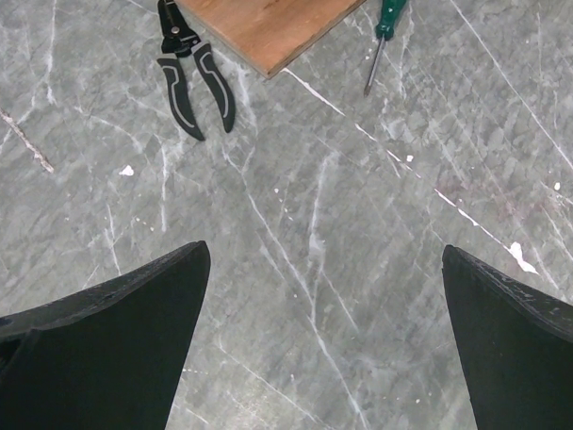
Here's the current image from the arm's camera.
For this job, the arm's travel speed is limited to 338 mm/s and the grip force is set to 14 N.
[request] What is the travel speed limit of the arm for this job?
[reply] 338 mm/s
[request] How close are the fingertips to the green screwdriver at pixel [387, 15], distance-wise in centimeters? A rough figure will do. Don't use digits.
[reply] Thirty-five centimetres
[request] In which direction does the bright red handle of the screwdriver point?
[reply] The screwdriver's handle is green rather than red, and it points towards the top of the photo.
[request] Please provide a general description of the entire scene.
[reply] The photo shows a grey, marbled surface with white veins and a few pale specks, viewed between two dark gripper fingers. Near the top edge are a hand tool with black and grey handles, part of a brown wooden board, and a screwdriver with a green handle. A thin, twig-like piece lies towards the left side.
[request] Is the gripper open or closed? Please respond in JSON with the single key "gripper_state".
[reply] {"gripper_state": "open"}
